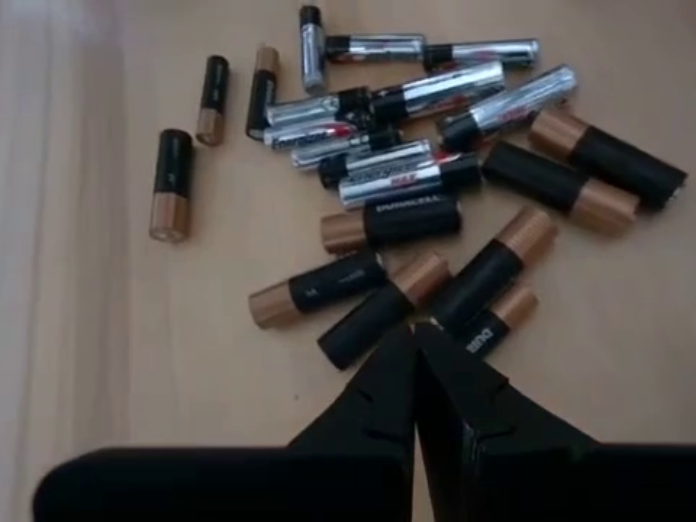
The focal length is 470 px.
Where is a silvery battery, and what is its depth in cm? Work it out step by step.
Position in the image: (350, 48)
Edges: (326, 47), (424, 47)
Apparent size = 424 - 326 = 98 px
Real size: about 4.2 cm
Depth = focal length * real size / apparent size = 470 * 4.2 / 98 = 20.1 cm
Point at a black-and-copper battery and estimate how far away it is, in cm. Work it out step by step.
Position in the image: (566, 137)
Edges: (534, 123), (675, 196)
Apparent size = sqrt((675 - 534)^2 + (196 - 123)^2) = 159 px
Real size: about 4.9 cm
Depth = focal length * real size / apparent size = 470 * 4.9 / 159 = 14.5 cm
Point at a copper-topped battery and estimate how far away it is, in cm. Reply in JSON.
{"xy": [170, 224], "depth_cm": 18.9}
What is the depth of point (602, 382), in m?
0.138
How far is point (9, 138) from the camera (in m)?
0.250
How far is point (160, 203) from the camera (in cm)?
19.2
